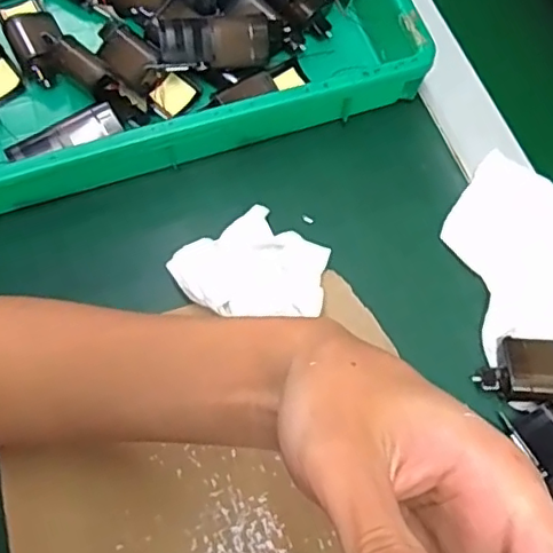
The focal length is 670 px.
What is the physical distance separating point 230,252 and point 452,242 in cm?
14.8

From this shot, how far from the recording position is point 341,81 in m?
0.41

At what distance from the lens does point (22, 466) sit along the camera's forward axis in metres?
0.38

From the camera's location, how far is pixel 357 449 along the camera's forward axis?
0.630 feet

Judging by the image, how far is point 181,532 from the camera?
381 millimetres

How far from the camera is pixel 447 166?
0.46 metres

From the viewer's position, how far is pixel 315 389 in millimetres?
217

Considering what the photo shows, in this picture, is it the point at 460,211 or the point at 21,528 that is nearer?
the point at 21,528

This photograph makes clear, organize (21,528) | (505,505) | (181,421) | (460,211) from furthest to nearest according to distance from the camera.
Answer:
(460,211) → (21,528) → (181,421) → (505,505)

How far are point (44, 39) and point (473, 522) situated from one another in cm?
42.1

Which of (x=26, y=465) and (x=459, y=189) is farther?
(x=459, y=189)

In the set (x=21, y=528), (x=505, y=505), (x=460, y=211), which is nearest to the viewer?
(x=505, y=505)

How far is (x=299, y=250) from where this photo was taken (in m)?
0.43

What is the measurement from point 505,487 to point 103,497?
0.863 ft

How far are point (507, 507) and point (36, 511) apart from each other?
28.0cm

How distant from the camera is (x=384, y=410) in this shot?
0.682 feet

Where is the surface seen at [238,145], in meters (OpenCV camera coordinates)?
(-0.026, -0.092, 0.462)

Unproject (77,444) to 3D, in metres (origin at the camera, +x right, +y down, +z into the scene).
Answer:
(-0.111, 0.093, 0.387)

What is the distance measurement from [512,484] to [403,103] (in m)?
0.35

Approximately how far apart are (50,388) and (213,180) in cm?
21.1

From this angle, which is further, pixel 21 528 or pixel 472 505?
pixel 21 528

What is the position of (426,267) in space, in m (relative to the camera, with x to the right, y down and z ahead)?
(0.099, -0.007, 0.439)

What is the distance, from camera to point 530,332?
0.41 metres
